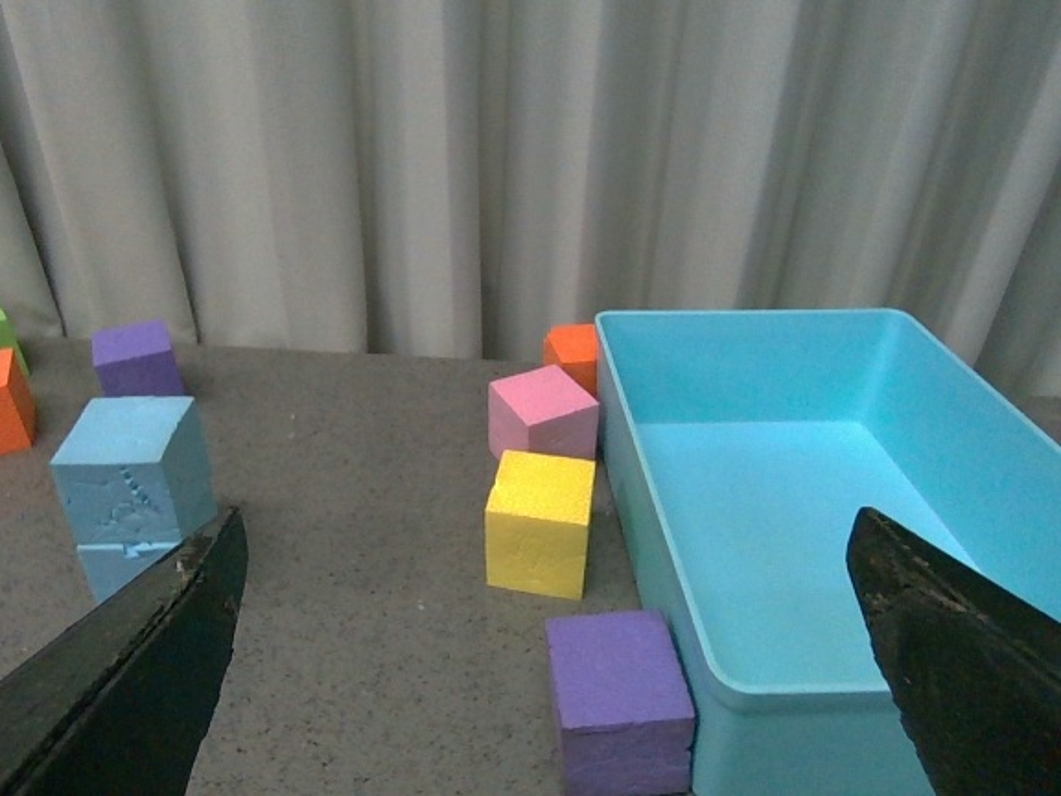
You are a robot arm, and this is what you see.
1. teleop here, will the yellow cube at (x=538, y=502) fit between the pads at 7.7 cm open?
yes
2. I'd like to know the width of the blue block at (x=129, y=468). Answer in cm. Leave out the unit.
8.5
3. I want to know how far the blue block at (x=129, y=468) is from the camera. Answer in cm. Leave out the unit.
37.6
